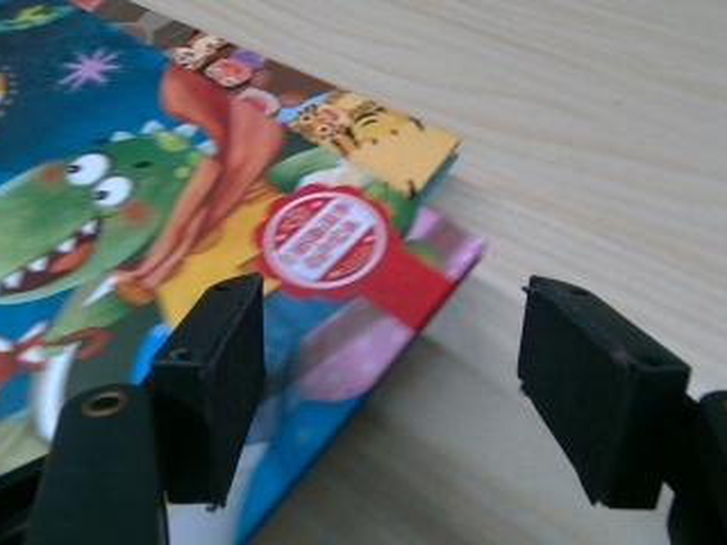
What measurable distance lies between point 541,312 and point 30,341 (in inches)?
4.07

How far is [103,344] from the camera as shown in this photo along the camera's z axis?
101mm

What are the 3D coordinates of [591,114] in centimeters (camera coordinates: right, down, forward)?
(9.4, -6.5, 20.5)

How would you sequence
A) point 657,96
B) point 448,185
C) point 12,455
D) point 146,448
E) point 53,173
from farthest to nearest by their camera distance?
point 657,96
point 448,185
point 53,173
point 12,455
point 146,448

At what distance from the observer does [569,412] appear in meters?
0.084

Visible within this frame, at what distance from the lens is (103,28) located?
191 mm

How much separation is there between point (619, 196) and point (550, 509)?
11.3cm

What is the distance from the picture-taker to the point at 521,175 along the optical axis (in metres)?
0.189

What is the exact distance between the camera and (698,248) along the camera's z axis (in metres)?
0.170

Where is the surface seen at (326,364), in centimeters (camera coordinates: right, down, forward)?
(-0.8, 1.9, 10.1)

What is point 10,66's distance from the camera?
177mm

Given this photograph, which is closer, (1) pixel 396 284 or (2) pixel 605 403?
(2) pixel 605 403

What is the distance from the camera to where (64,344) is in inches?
3.95

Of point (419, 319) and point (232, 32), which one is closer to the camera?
point (419, 319)

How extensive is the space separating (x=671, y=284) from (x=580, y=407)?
10.7cm

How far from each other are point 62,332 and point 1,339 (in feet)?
0.041

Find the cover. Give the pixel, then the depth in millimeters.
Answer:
[35,228], 128 millimeters

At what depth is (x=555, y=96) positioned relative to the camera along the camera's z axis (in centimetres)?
21.2
